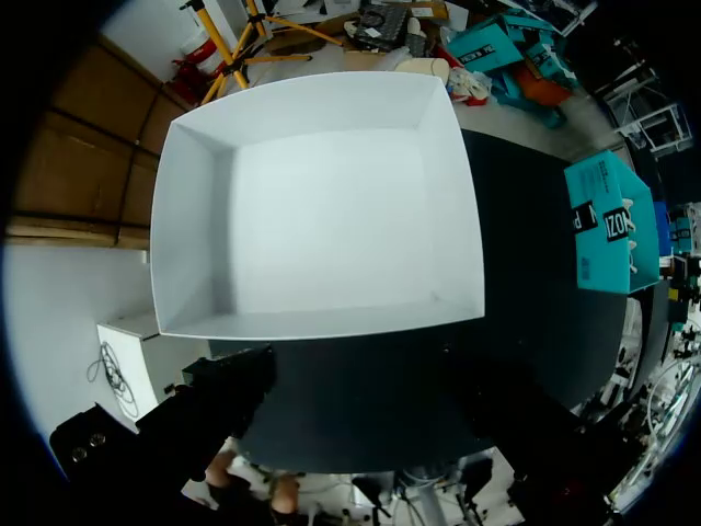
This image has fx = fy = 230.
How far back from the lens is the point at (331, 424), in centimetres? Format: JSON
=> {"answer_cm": 34.8}
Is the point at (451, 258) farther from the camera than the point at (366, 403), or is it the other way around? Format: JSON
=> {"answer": "point at (366, 403)"}
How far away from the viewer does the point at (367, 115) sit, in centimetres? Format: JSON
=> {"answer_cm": 30.1}
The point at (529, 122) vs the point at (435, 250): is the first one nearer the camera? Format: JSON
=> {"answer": false}
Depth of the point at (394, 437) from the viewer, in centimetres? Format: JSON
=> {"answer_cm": 35.0}
